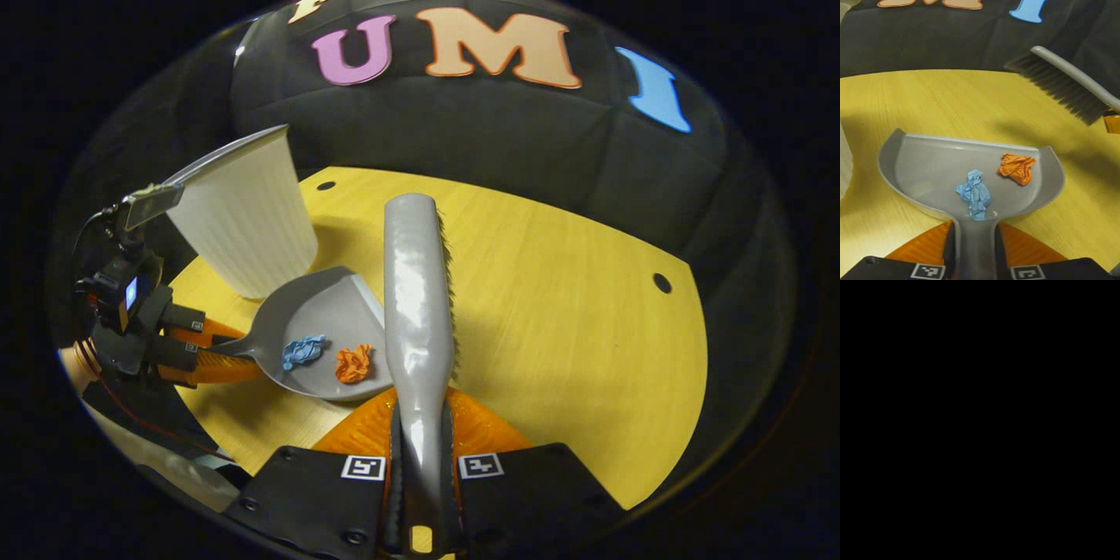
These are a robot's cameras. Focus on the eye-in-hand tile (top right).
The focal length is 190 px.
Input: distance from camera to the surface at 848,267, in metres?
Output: About 0.10 metres.
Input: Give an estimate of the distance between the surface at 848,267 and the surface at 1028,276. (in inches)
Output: About 7 inches.
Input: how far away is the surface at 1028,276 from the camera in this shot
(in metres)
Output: About 0.06 metres.
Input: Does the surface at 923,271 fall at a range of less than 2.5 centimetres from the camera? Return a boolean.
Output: False
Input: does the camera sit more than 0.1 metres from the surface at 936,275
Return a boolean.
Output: False
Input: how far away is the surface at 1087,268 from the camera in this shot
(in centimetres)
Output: About 6 centimetres.
